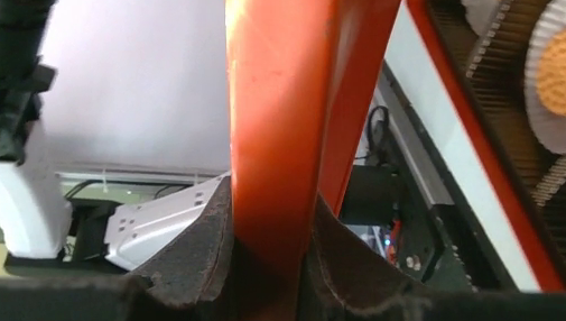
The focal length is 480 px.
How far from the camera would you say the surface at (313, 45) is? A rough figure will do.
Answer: 7 cm
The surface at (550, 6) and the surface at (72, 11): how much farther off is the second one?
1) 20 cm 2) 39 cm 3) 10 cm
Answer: 2)
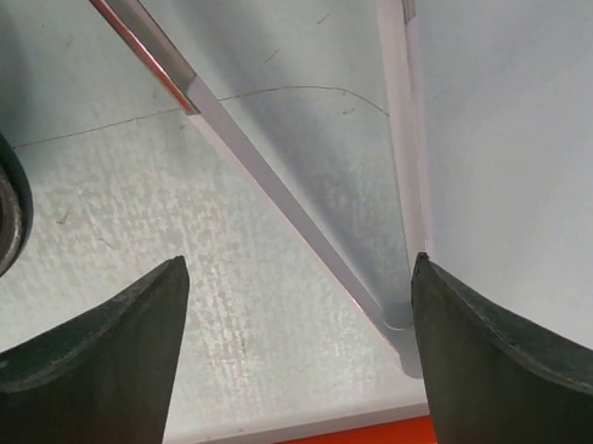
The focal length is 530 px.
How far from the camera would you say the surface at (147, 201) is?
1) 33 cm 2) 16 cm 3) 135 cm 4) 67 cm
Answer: 2)
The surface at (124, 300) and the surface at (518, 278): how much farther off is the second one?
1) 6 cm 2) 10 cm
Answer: 2)
